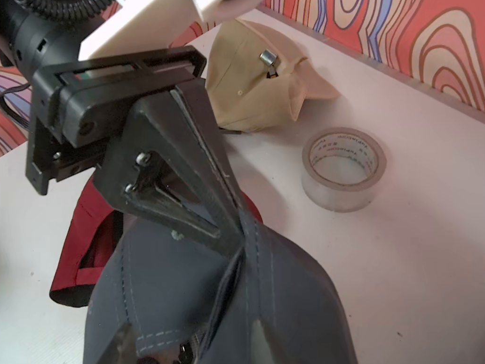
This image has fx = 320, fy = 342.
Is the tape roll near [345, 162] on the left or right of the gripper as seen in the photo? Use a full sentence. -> Compared with the jaws, the tape roll near [345, 162] is off to the right.
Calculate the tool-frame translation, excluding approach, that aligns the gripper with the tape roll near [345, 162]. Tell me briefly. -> Move 21.0 cm to the right and 12.2 cm down.
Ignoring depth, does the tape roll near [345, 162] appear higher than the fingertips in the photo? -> Yes.
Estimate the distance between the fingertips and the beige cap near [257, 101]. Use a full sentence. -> Measured at the fingertips, my distance to the beige cap near [257, 101] is 37.7 cm.
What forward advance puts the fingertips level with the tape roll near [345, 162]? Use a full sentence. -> Along the gripper's pointing direction, the tape roll near [345, 162] lies ahead of the fingertips by 34.3 cm.
